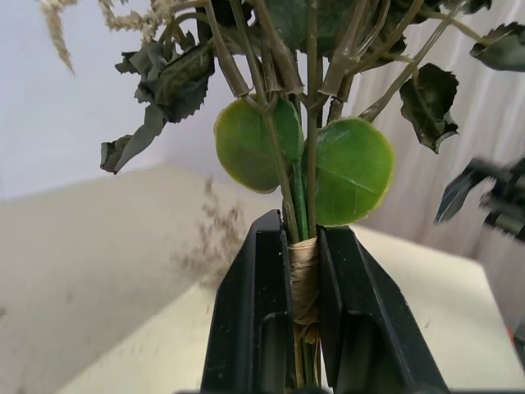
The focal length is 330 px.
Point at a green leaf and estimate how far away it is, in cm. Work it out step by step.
Pixel: (427, 96)
Endpoints: (412, 125), (458, 82)
Span in the image = √((458 - 412)² + (125 - 82)²) = 63 px
True span ≈ 1.8 cm
Depth = focal length · true span / span in the image = 330 · 1.8 / 63 = 9.4 cm
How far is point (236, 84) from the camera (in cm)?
8.8
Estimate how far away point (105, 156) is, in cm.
11.3
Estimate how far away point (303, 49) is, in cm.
8.3
